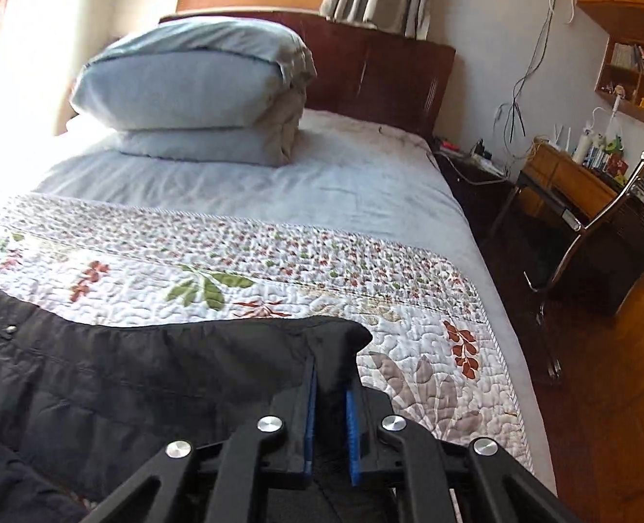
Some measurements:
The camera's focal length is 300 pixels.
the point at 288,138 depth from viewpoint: 86.2cm
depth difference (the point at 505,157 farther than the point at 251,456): 147.9cm
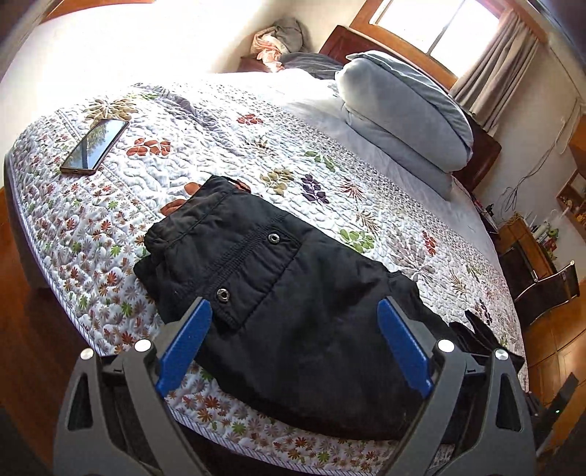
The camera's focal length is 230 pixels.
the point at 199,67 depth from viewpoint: 111.4cm
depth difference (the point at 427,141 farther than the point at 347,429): 61.6cm
